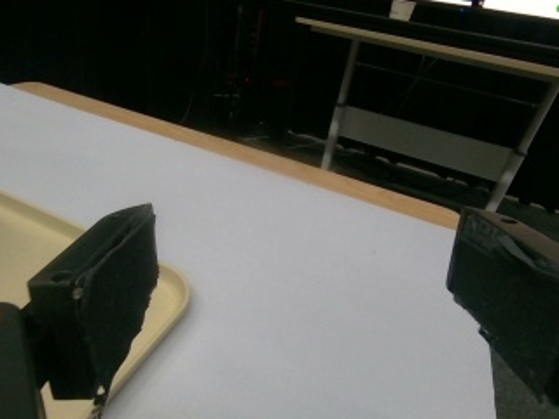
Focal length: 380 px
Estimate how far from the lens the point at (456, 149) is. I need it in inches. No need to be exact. around 65 inches
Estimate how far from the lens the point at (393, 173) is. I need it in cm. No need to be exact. around 206 centimetres
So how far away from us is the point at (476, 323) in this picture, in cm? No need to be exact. around 32 centimetres
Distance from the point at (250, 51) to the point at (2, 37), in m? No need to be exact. around 1.16 metres
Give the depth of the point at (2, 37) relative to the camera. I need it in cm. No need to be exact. around 99 centimetres
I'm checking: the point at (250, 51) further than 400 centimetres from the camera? no
